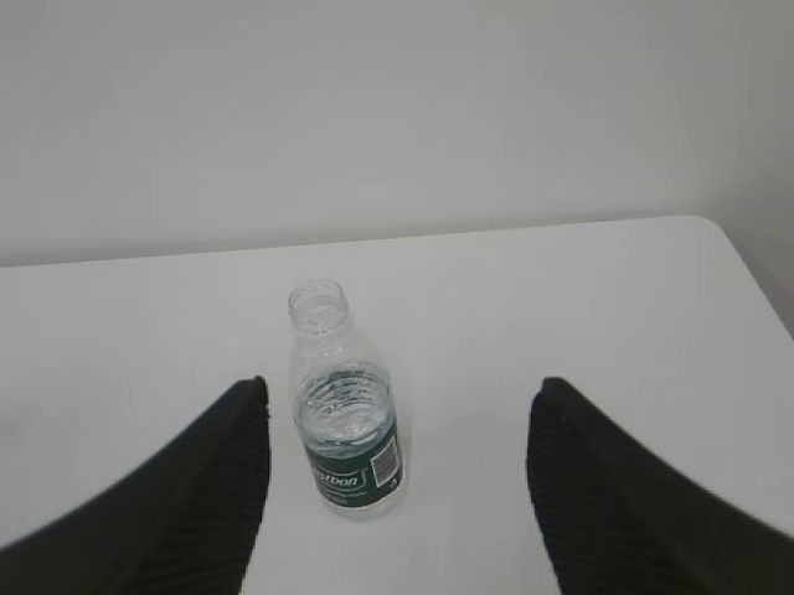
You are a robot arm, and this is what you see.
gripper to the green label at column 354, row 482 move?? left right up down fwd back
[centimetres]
left by 2.1; down by 18.5; forward by 17.5
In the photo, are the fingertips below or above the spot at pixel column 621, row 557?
above
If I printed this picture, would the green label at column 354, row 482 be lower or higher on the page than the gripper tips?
lower
